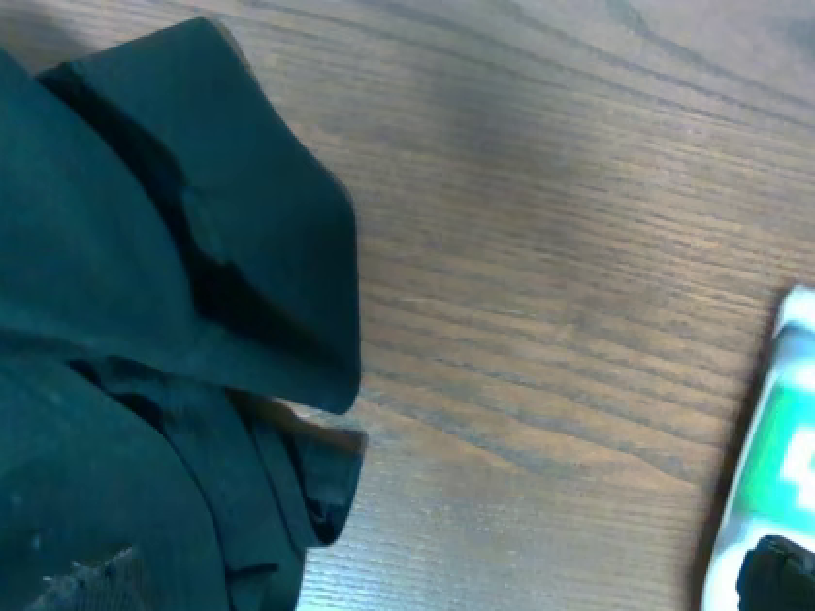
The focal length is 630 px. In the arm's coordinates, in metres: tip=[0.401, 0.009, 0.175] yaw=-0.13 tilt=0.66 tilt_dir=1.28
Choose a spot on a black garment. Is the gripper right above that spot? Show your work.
Black garment: at (90, 229)
Spot straight below the gripper: (392, 507)
Error right in the picture ≈ -0.114 m
Error up in the picture ≈ 0.099 m
Picture right, in the arm's axes = (cos(yaw), sin(yaw)) = (cos(-0.13), sin(-0.13)) = (0.992, -0.130)
Picture up, in the arm's axes = (-sin(yaw), cos(yaw)) = (0.130, 0.992)
Move = error right × picture right + error up × picture up = -0.114 × (0.992, -0.130) + 0.099 × (0.130, 0.992) = (-0.100, 0.113) m
Goal = tip + move = (0.401, 0.009) + (-0.100, 0.113) = (0.301, 0.122) m
Length of the move = √((-0.100)² + 0.113²) = 0.151 m
Lined up (within 0.02 m)? 0.151 ≥ 0.02, so no
